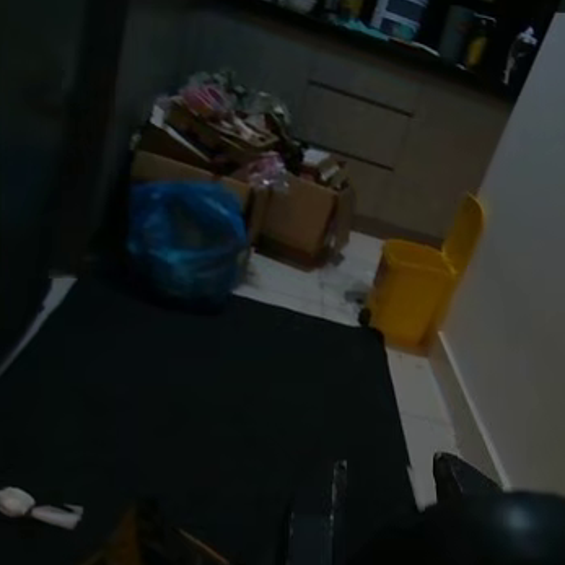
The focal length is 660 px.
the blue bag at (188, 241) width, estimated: 1.0 ft
